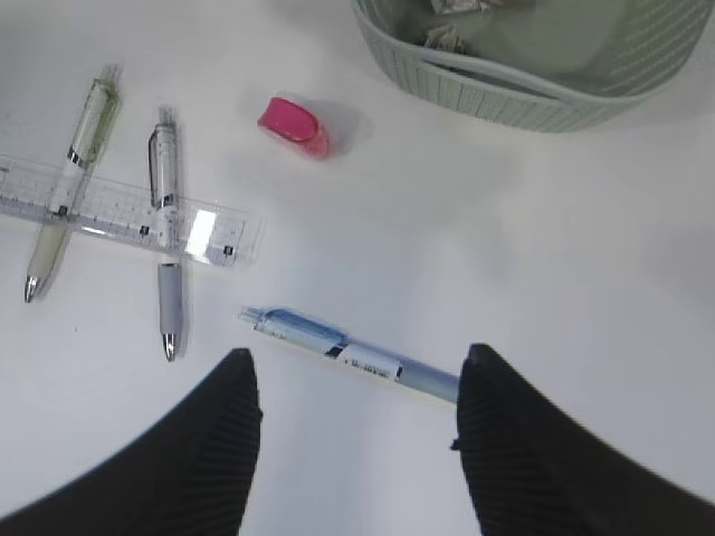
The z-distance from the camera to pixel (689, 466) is twenty-nine centimetres.
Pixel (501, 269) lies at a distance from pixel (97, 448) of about twenty-five centimetres.
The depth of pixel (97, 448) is thirty-one centimetres.
